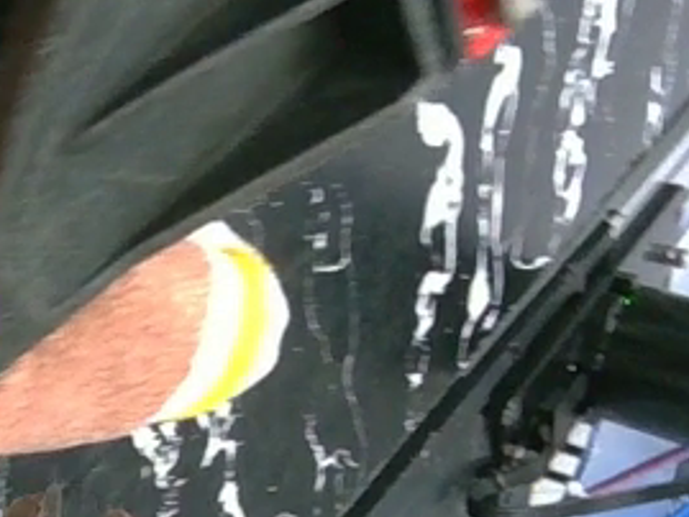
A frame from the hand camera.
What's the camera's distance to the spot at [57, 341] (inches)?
6.5 in
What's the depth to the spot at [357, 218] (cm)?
31.3 cm
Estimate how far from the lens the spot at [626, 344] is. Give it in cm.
50.1 cm
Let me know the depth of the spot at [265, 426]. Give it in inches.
11.6 in
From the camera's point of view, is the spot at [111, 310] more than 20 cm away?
no
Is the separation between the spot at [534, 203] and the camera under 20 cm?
no
